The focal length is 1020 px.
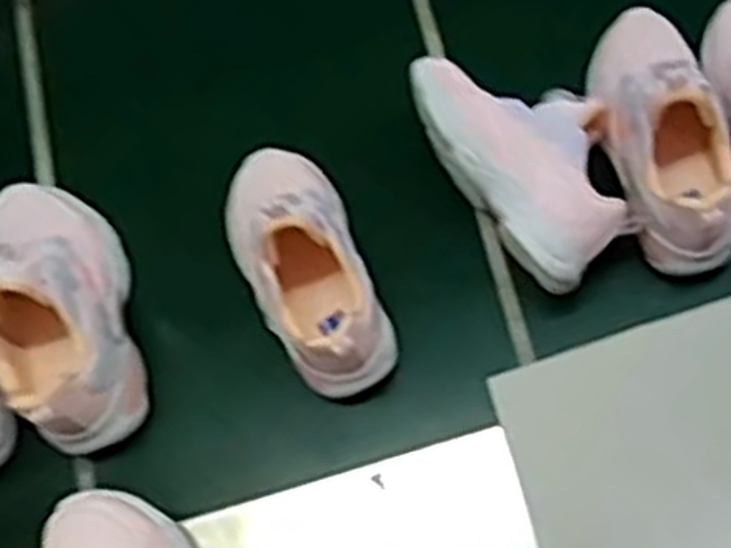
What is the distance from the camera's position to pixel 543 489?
61.5 centimetres

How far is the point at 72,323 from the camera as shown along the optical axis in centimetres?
71.1

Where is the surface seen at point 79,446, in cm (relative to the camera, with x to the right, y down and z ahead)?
(-18.9, 11.8, 73.8)

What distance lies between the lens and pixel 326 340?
2.164ft

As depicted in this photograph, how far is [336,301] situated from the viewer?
702 millimetres

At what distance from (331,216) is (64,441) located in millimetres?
232

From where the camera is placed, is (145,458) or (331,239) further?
(145,458)

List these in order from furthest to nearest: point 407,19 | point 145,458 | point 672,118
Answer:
point 407,19
point 145,458
point 672,118

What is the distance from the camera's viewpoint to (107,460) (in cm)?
75.5

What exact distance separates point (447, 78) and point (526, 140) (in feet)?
0.241

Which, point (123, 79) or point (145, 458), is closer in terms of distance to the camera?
point (145, 458)

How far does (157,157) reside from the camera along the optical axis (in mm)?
899

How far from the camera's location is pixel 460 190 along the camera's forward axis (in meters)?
0.754

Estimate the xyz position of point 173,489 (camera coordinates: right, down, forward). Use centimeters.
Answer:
(-13.3, 15.4, 76.0)

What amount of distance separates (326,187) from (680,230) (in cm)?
25.5

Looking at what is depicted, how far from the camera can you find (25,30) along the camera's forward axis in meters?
0.900

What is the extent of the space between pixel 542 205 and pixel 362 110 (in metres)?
0.225

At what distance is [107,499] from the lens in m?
0.667

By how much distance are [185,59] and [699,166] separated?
456mm

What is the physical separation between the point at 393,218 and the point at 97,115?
28.5 cm

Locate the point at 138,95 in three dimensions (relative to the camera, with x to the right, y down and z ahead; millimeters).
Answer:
(-183, -148, 910)

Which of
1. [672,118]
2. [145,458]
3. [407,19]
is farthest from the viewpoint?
[407,19]

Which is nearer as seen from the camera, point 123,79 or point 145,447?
point 145,447
